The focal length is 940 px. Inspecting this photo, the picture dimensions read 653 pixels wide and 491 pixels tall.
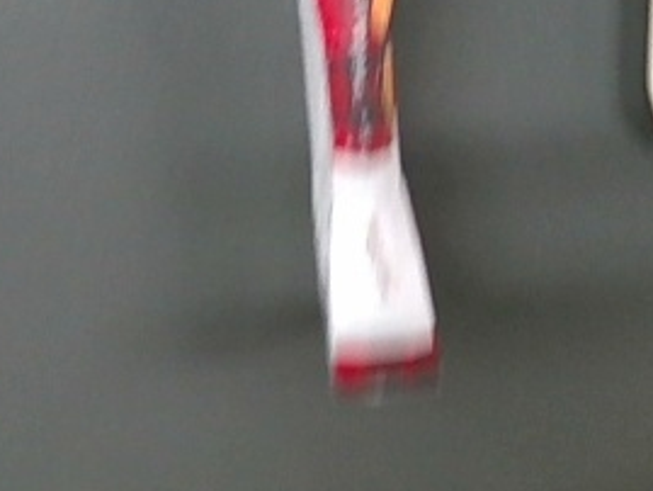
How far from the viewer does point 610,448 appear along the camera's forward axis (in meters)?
0.479

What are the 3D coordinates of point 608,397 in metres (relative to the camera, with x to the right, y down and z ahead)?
(0.132, 0.072, 0.471)

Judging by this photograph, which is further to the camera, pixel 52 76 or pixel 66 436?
pixel 66 436

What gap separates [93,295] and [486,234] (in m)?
0.183

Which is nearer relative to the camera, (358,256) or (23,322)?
(358,256)

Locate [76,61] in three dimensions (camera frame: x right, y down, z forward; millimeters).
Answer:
(-110, -81, 402)

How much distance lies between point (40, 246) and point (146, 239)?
1.97 inches

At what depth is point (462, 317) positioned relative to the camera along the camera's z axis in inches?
17.80

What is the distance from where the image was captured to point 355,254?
0.347 metres

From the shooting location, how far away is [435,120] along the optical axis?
0.425 m

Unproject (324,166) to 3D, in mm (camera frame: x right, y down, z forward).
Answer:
(-2, -30, 359)

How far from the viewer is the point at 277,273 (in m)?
0.438

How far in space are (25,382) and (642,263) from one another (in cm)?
29.4

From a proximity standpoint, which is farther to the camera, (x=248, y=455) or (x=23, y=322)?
(x=248, y=455)

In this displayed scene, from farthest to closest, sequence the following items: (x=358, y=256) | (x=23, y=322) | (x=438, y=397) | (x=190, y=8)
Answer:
(x=438, y=397)
(x=23, y=322)
(x=190, y=8)
(x=358, y=256)

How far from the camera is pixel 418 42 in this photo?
1.360ft

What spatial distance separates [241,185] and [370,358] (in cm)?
11.0

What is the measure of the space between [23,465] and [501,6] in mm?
311

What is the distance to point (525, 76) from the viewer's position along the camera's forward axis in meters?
0.423

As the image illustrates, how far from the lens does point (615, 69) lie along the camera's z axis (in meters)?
0.426

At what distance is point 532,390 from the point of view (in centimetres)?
46.6

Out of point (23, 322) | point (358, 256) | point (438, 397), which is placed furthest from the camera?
point (438, 397)

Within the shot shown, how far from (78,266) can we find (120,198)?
1.51 inches
